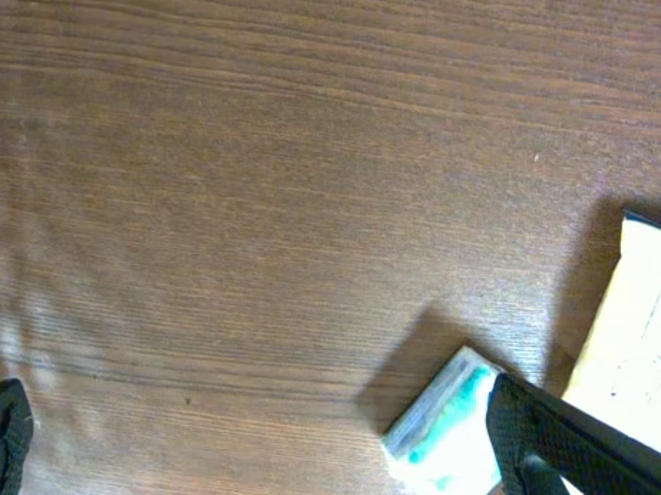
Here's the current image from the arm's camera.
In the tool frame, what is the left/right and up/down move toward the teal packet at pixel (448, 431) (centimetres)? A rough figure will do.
The gripper should go 10 cm right and 13 cm down.
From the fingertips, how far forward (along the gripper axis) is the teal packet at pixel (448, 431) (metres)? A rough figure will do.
It's 0.10 m.
